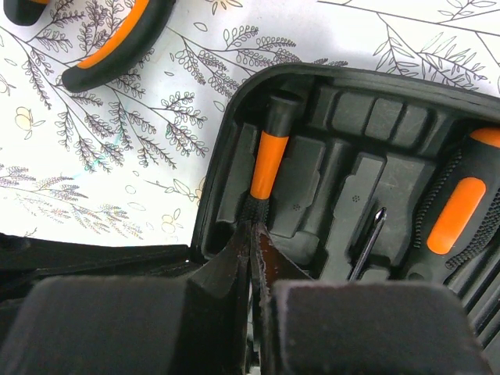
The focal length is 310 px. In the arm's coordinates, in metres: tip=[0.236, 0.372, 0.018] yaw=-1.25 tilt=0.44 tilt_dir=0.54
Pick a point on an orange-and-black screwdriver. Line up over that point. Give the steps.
Orange-and-black screwdriver: at (457, 222)
Going straight down, the gripper lands at: (257, 201)
Error right in the image ≈ 0.089 m
Error up in the image ≈ 0.012 m (as if seen from straight overhead; perspective puts the point's pixel below the landing spot)
Image right, in the arm's axes = (cos(yaw), sin(yaw)) = (cos(-1.25), sin(-1.25)) = (0.315, -0.949)
Image up, in the arm's axes = (-sin(yaw), cos(yaw)) = (0.949, 0.315)
Move = error right × image right + error up × image up = 0.089 × (0.315, -0.949) + 0.012 × (0.949, 0.315) = (0.039, -0.081) m
New position = tip + move = (0.236, 0.372) + (0.039, -0.081) = (0.275, 0.291) m
Length of the move = √(0.039² + (-0.081)²) = 0.090 m
Lined up before moving (within 0.02 m)? 0.090 ≥ 0.02, so no
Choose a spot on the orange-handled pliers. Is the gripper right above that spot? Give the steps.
Orange-handled pliers: at (144, 23)
Going straight down, the gripper lands at: (257, 201)
Error right in the image ≈ -0.046 m
Error up in the image ≈ 0.090 m
Image right, in the arm's axes = (cos(yaw), sin(yaw)) = (cos(-1.25), sin(-1.25)) = (0.315, -0.949)
Image up, in the arm's axes = (-sin(yaw), cos(yaw)) = (0.949, 0.315)
Move = error right × image right + error up × image up = -0.046 × (0.315, -0.949) + 0.090 × (0.949, 0.315) = (0.071, 0.072) m
New position = tip + move = (0.236, 0.372) + (0.071, 0.072) = (0.307, 0.444) m
Length of the move = √(0.071² + 0.072²) = 0.101 m
Lined up (within 0.02 m)? 0.101 ≥ 0.02, so no
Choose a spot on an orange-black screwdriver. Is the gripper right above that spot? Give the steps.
Orange-black screwdriver: at (283, 105)
Going straight down, the gripper lands at: (257, 201)
Error right in the image ≈ 0.014 m
Error up in the image ≈ 0.060 m
Image right, in the arm's axes = (cos(yaw), sin(yaw)) = (cos(-1.25), sin(-1.25)) = (0.315, -0.949)
Image up, in the arm's axes = (-sin(yaw), cos(yaw)) = (0.949, 0.315)
Move = error right × image right + error up × image up = 0.014 × (0.315, -0.949) + 0.060 × (0.949, 0.315) = (0.061, 0.006) m
New position = tip + move = (0.236, 0.372) + (0.061, 0.006) = (0.297, 0.378) m
Length of the move = √(0.061² + 0.006²) = 0.061 m
Lined up (within 0.02 m)? 0.061 ≥ 0.02, so no
